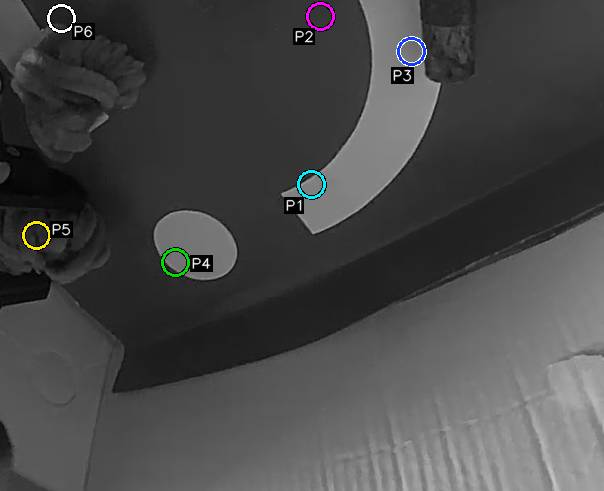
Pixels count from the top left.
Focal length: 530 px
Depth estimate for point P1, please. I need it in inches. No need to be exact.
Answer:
~6 in
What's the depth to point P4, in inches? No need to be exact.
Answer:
~8 in
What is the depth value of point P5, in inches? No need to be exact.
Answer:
~6 in
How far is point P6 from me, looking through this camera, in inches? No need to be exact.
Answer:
~5 in
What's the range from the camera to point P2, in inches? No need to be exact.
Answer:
~5 in
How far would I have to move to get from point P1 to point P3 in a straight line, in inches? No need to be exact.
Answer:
~2 in
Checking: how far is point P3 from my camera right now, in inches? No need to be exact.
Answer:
~5 in
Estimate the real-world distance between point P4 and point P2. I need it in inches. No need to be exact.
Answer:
~4 in
